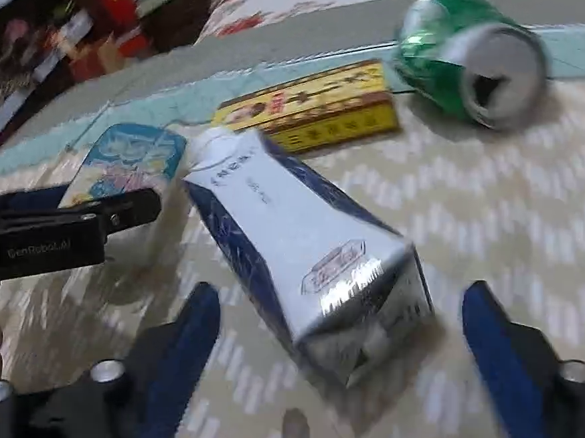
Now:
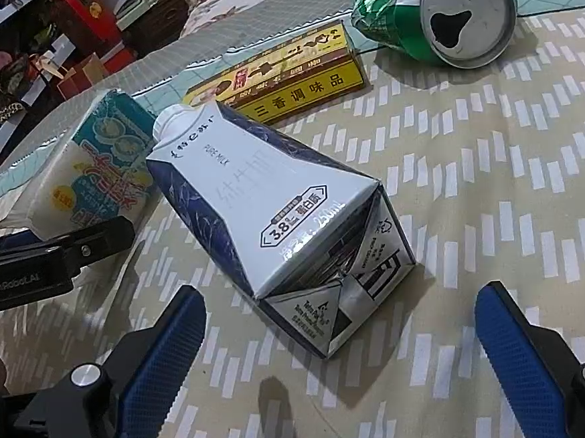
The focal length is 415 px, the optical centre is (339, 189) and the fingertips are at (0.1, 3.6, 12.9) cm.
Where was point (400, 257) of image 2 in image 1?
[421, 304]
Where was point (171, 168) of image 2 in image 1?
[211, 196]
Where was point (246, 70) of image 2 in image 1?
[282, 95]
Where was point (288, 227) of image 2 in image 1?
[327, 276]
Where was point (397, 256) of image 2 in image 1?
[418, 303]
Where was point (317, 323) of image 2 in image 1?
[342, 359]
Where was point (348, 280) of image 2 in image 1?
[372, 321]
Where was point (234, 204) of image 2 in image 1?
[276, 245]
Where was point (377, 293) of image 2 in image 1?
[397, 334]
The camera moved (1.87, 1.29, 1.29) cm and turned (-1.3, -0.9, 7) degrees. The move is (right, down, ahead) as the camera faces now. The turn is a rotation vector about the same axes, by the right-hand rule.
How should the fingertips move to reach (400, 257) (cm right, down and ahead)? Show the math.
In image 1: (421, 304)
Lens distortion: too large to triangulate
Depth ≈ 12.9 cm
Right of the camera = (x − centre x) × depth ÷ focal length = (400 − 339) × 12.9 ÷ 415 = 1.9 cm
Down from the camera = (y − centre y) × depth ÷ focal length = (257 − 189) × 12.9 ÷ 415 = 2.1 cm
From the fingertips = (right, down, depth) − fingertips = (1.9, 2.1, 12.9) − (0.1, 3.6, 12.9) = (1.8, -1.5, 0.0) cm
Between the fingers? maybe
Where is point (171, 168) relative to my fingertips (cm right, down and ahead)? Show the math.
In image 1: (211, 196)
Lens distortion: too large to triangulate
Depth ≈ 15.5 cm
Right of the camera ≈ -6.7 cm
Down from the camera ≈ -0.9 cm
From the fingertips = (right, down, depth) − fingertips = (-6.7, -0.9, 15.5) − (0.1, 3.6, 12.9) = (-6.8, -4.5, 2.6) cm
Between the fingers? no
